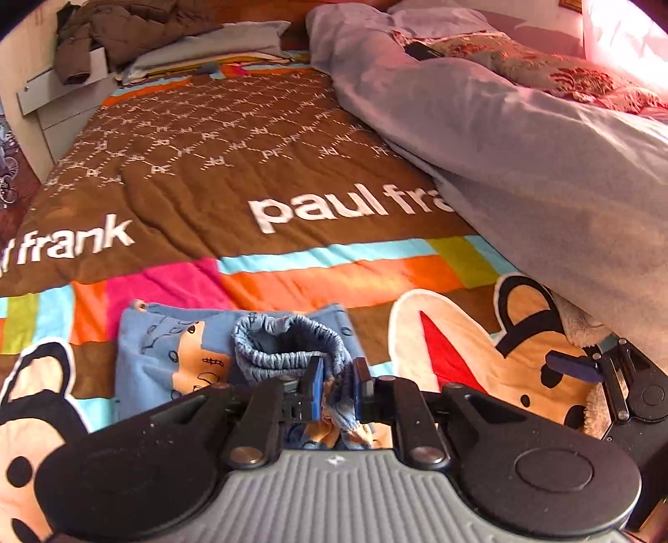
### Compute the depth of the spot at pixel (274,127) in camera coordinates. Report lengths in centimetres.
55.2

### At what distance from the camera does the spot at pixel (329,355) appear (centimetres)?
15.5

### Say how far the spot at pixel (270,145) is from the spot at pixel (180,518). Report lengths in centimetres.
55.6

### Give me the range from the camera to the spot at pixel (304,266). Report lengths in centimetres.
34.3

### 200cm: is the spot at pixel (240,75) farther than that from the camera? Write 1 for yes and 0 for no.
0

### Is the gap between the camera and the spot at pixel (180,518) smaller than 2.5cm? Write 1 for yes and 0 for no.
0

